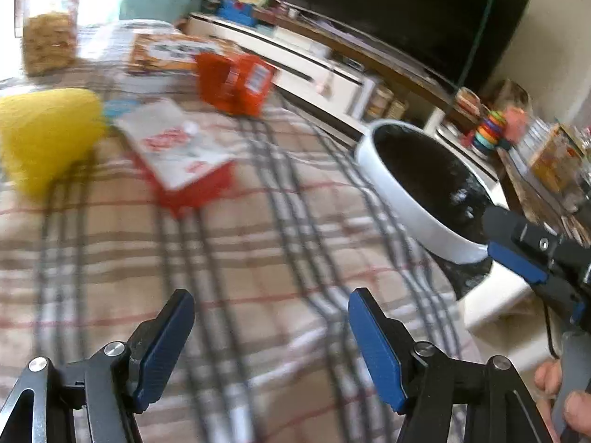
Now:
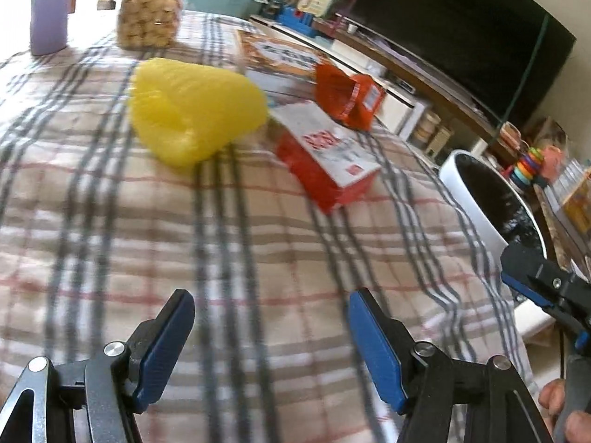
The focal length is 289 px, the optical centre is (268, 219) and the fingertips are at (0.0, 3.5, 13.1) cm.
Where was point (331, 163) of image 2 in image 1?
[168, 164]
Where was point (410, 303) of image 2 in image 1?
[274, 316]
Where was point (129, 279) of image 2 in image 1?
out of view
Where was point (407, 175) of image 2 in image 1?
[295, 158]
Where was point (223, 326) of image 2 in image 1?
[53, 347]
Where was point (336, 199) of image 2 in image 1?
[177, 203]
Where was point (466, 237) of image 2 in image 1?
[375, 223]
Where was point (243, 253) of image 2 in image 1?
[75, 274]
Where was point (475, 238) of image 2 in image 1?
[389, 223]
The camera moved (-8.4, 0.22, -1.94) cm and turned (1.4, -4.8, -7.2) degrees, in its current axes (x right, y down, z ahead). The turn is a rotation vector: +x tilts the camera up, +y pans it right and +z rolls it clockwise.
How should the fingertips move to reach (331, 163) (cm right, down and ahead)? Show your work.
Same point in image 1: (168, 164)
Lens distortion: small
Corrected for the turn = (168, 164) rotated by (-1.4, 4.8, 7.2) degrees = (202, 162)
Disparity in x = 202 - 331 = -129 px
Pixels from centre = 202 - 268 = -66 px
Depth = (focal length · move right - pixels from centre · move ahead) / disparity = (289 · (-8.4) - (-66) · (-1.94)) / (-129) = (-2427.6 - 128.04) / (-129) = -2555.64 / (-129) = 19.8 cm
Right of the camera ≈ 4.4 cm
Down from the camera ≈ -4.0 cm
Offset = (right, down, depth) - fingertips = (4.4, -4.0, 19.8) - (0.0, 3.5, 13.1) = (4.4, -7.5, 6.7) cm
Between the fingers? no
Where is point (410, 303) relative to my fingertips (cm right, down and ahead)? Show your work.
Same point in image 1: (274, 316)
Lens distortion: too large to triangulate
Depth by eye ≈ 16.9 cm
Right of the camera ≈ 9.4 cm
Down from the camera ≈ 5.5 cm
Offset = (right, down, depth) - fingertips = (9.4, 5.5, 16.9) - (0.0, 3.5, 13.1) = (9.4, 2.0, 3.8) cm
Between the fingers? no
